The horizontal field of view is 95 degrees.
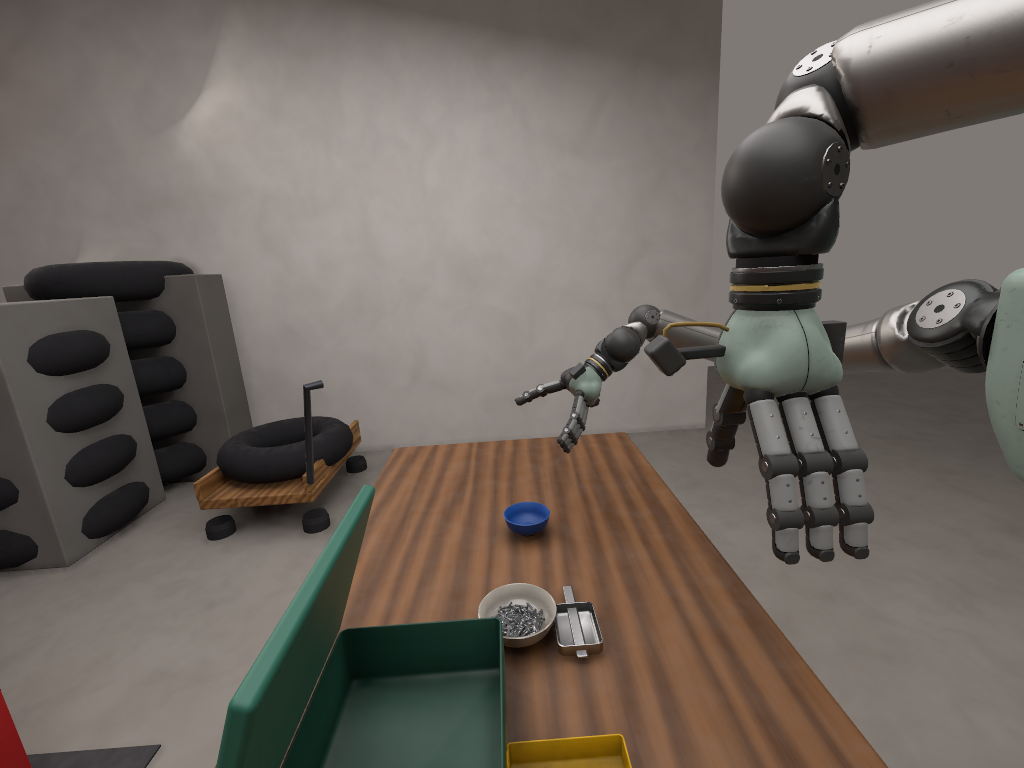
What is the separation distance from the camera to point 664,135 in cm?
316.9

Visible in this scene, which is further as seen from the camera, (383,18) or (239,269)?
(239,269)

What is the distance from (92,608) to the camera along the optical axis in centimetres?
202.4

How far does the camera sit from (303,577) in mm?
2145

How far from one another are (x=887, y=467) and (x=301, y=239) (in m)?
4.068

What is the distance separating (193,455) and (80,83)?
97.76 inches

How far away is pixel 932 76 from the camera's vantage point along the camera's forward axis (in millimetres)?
274

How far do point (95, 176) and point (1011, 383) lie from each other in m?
4.459

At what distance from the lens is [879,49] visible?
0.943ft

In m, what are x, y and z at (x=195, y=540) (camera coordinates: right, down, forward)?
(-1.703, 0.842, 2.515)

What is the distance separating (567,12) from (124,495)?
3.946 metres

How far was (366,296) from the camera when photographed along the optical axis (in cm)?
336.2

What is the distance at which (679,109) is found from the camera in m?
3.133

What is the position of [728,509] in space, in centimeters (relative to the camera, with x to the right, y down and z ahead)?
(115.4, 66.9, 249.1)

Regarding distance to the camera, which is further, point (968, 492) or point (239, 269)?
point (239, 269)

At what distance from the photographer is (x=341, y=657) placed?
56.8cm

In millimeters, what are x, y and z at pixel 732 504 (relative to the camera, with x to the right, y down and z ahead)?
(1197, 654, 2538)

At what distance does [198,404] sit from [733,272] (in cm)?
360.2

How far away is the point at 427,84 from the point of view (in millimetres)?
3050

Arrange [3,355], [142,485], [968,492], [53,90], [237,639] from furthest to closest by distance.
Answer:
[53,90] → [142,485] → [968,492] → [3,355] → [237,639]

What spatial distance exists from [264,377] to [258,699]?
3636mm

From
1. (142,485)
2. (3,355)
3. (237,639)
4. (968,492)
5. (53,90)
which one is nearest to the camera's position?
(237,639)

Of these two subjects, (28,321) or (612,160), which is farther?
(612,160)
